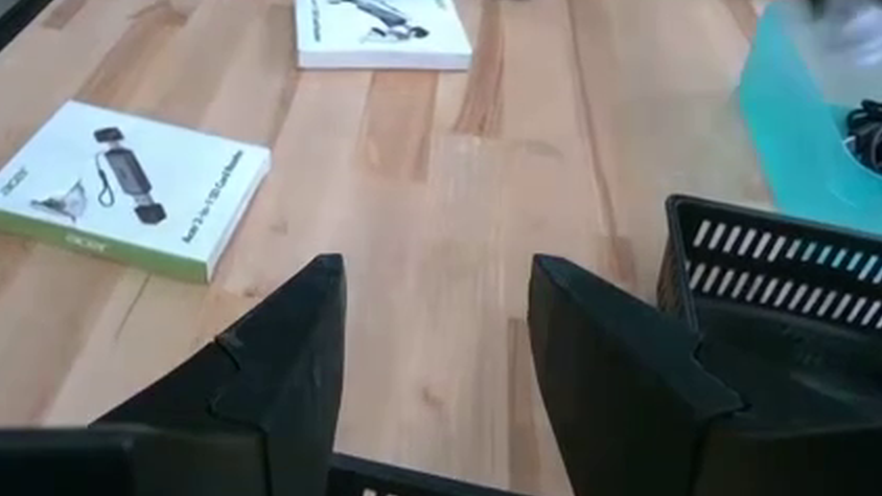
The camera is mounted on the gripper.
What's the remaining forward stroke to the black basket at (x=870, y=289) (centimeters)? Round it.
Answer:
18
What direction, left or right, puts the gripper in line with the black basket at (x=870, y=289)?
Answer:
right
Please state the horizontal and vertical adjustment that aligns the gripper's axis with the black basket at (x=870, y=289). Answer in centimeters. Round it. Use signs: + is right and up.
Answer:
[21, -10]
